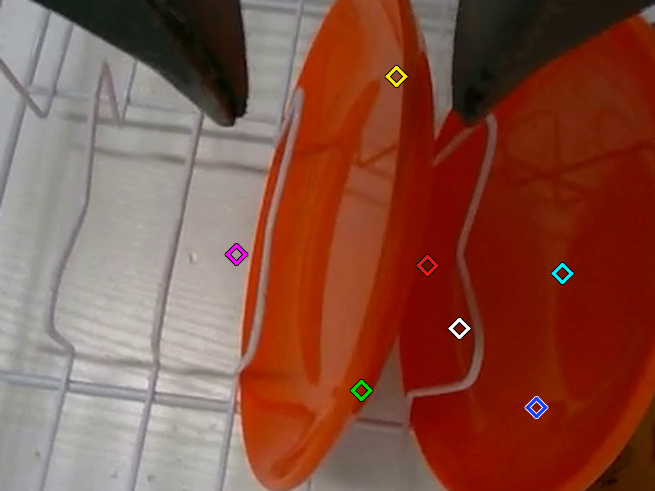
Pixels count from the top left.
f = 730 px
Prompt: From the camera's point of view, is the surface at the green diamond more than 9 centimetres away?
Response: yes

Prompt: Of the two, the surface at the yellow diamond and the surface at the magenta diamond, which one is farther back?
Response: the surface at the magenta diamond

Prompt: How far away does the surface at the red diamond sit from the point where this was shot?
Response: 23.8 centimetres

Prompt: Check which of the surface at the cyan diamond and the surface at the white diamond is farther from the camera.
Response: the surface at the white diamond

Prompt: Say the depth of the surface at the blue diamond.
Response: 18.5 centimetres

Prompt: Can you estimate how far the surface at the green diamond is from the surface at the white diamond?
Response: 6.6 centimetres

